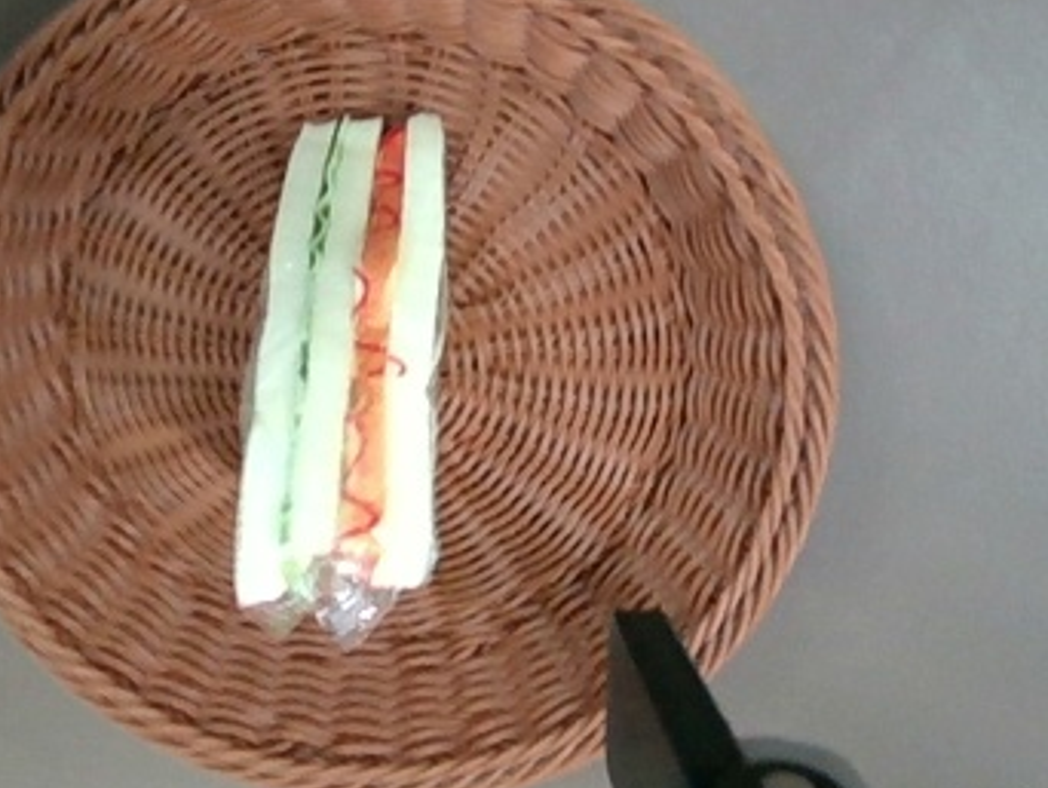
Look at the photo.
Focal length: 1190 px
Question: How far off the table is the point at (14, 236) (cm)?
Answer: It's 3.4 cm up.

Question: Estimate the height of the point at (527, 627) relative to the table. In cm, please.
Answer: It's 1.7 cm up.

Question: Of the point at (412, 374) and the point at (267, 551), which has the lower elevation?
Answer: The point at (412, 374) is lower.

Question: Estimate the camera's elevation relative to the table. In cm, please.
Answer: It's 40.3 cm up.

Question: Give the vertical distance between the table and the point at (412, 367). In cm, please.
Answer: Its height is 9.1 cm.

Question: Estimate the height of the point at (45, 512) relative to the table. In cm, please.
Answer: It's 3.2 cm up.

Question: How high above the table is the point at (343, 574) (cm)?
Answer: It's 13.0 cm up.

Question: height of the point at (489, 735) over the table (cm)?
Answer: Its height is 4.6 cm.

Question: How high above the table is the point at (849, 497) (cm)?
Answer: Its height is 0.0 cm.

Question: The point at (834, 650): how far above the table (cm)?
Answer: It's 0.0 cm up.

